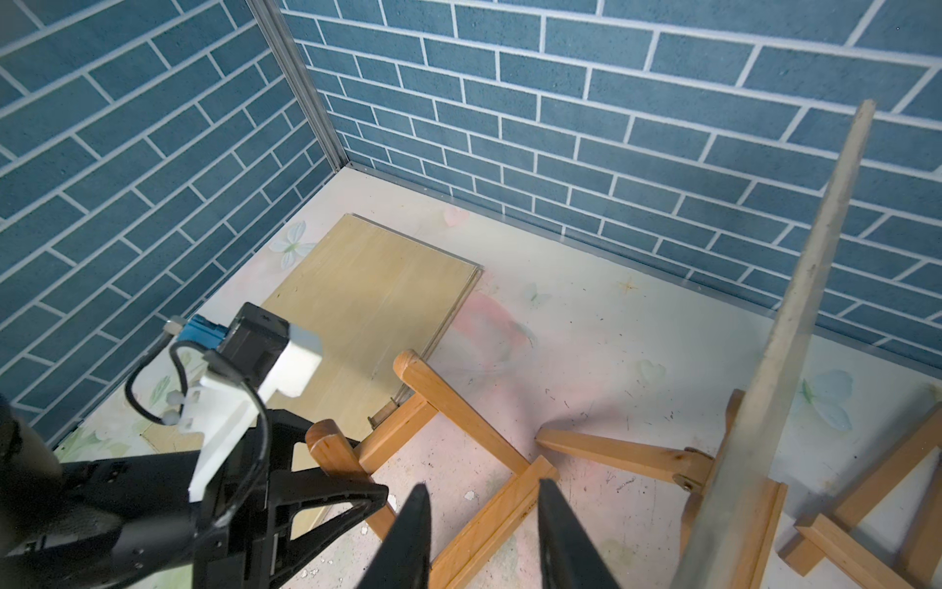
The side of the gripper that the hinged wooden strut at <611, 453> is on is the right.
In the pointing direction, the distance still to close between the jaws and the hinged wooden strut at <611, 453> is 6.2 inches.
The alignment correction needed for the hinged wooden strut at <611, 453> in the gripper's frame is 4.9 inches to the right and 6.5 inches down.
